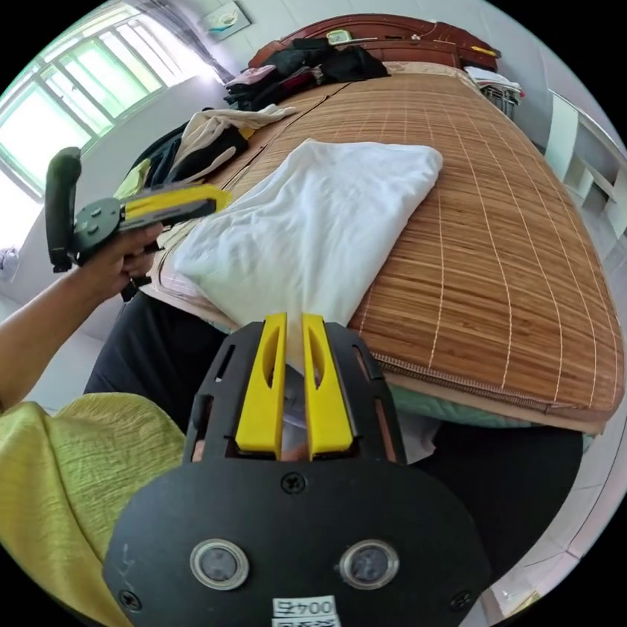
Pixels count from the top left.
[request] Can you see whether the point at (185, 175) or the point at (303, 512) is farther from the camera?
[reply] point at (185, 175)
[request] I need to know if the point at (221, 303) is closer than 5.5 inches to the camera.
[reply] No.
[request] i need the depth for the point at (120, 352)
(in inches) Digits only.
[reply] 10
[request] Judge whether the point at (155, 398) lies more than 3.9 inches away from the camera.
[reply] Yes.
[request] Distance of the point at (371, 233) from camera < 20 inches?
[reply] Yes.
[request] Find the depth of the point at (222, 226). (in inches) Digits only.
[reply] 12
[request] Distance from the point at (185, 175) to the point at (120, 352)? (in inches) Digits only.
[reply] 23
